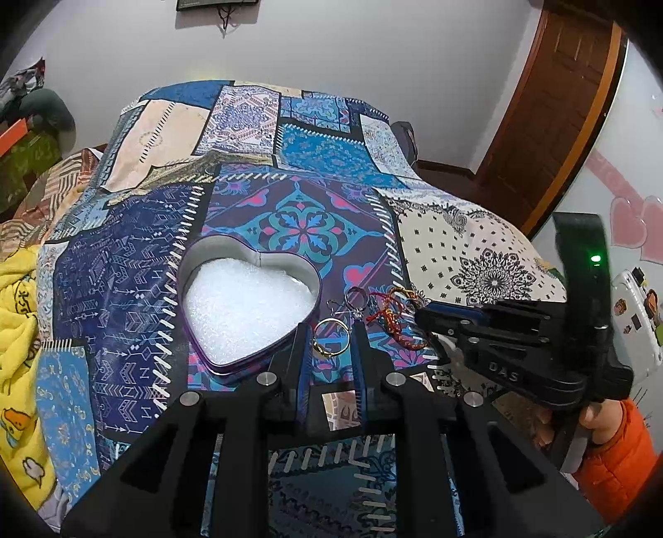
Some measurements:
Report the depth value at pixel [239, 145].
0.451 m.
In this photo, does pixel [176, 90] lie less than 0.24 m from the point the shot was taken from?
no
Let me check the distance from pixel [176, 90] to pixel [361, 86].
I'd say 1.119 m.
